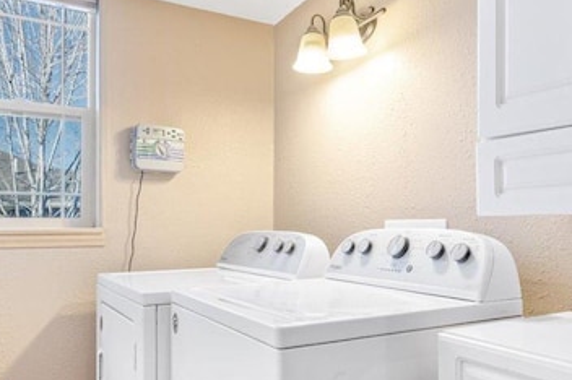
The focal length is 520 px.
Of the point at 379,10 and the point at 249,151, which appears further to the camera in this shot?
the point at 249,151

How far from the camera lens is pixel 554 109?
1038mm

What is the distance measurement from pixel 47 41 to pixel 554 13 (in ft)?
7.23

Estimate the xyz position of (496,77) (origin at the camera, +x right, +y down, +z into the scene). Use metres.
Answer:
(0.47, -0.25, 1.18)

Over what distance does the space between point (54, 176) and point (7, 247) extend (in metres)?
0.39

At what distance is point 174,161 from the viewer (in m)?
2.48

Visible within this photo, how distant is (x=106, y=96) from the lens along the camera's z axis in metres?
2.44

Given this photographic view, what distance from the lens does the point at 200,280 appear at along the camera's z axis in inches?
76.4

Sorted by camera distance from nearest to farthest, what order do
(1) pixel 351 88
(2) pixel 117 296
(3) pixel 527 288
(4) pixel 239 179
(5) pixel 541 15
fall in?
(5) pixel 541 15 < (3) pixel 527 288 < (2) pixel 117 296 < (1) pixel 351 88 < (4) pixel 239 179

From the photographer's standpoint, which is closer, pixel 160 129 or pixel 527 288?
pixel 527 288

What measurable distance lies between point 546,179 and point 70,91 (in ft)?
7.10

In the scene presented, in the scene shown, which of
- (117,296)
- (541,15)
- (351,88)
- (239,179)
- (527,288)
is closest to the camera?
(541,15)

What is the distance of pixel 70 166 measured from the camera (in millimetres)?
2475

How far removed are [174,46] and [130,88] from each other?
311mm

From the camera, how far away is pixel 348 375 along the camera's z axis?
1050 mm

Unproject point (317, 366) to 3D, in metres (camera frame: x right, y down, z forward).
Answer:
(0.06, 0.36, 1.02)

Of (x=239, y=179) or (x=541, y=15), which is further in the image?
(x=239, y=179)

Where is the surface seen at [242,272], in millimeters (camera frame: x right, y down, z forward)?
(-173, 338, 2101)

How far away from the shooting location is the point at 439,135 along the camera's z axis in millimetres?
1759

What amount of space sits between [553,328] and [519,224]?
0.46m

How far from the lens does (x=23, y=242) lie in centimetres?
225

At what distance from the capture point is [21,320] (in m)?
2.23

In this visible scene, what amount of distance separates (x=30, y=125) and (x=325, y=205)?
1.38m
